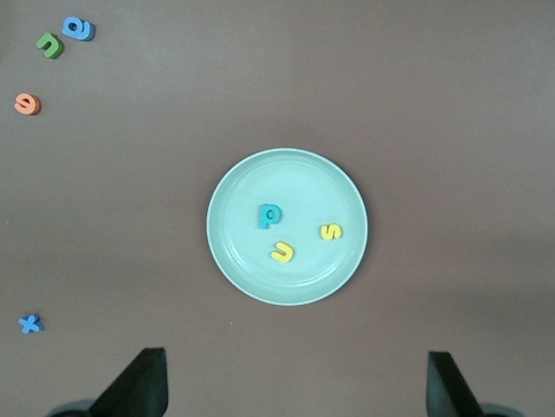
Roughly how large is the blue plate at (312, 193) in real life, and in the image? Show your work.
Actual size ≈ 19.7 cm
Opposite edges: (207, 227), (366, 227)
Size in pixels = 366 - 207 = 159 px
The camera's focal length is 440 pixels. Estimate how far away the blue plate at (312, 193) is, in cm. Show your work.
Distance from the camera = focal length × actual size / size in pixels = 440 × 19.7 / 159 = 54.5 cm
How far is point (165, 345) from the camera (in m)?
0.61
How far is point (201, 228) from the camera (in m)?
0.58
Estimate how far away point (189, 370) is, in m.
0.61
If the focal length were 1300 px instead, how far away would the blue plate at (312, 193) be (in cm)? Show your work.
Distance from the camera = focal length × actual size / size in pixels = 1300 × 19.7 / 159 = 161.1 cm
